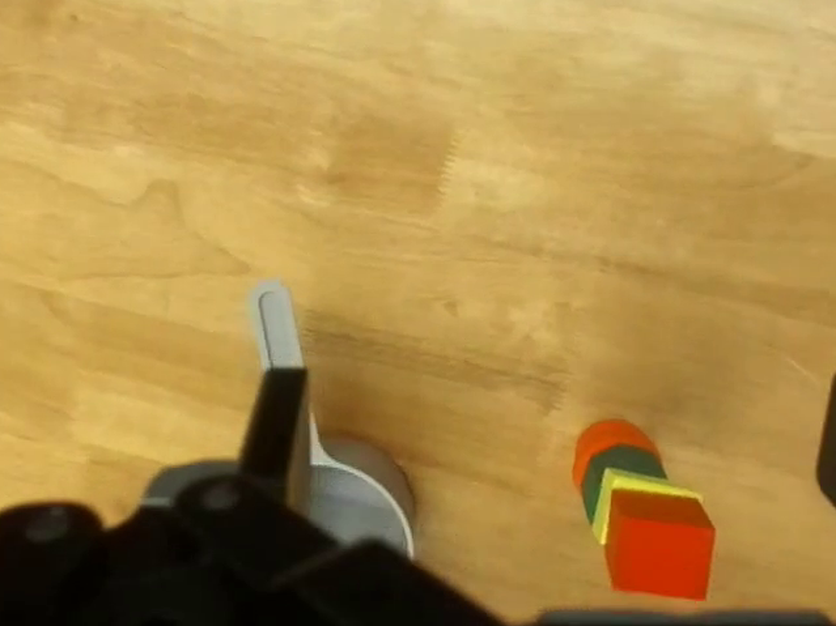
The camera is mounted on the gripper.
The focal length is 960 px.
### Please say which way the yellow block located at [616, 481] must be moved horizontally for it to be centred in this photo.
Left.

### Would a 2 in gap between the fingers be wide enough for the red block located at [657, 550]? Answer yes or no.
Yes.

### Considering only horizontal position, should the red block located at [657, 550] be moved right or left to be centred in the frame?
Left.

